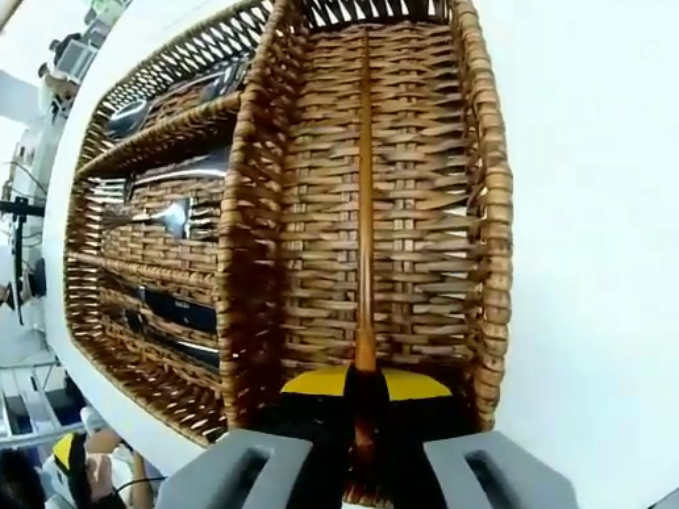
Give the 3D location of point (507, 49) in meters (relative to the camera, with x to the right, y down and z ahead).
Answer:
(0.097, -0.122, 0.109)

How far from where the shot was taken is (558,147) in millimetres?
101

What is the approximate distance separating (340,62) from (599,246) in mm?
173

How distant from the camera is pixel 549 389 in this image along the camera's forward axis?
98 mm

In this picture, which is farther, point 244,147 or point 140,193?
point 140,193

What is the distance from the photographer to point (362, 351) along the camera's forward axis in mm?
112

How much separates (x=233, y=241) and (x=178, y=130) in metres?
0.09

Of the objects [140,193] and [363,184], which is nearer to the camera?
[363,184]

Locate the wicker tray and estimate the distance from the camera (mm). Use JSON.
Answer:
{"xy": [496, 218], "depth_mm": 65}

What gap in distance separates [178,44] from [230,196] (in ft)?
0.53

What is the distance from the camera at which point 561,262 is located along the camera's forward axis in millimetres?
101

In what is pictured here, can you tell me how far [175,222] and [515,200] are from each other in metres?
0.20

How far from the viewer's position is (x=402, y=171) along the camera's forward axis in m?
0.12

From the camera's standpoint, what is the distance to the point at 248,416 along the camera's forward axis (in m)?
0.10

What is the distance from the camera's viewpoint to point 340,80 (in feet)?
0.43

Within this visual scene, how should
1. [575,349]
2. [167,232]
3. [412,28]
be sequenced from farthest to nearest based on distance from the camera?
[167,232], [412,28], [575,349]

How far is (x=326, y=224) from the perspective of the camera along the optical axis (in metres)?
0.13

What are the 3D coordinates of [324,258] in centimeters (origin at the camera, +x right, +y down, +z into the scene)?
(-0.7, 0.2, 13.1)
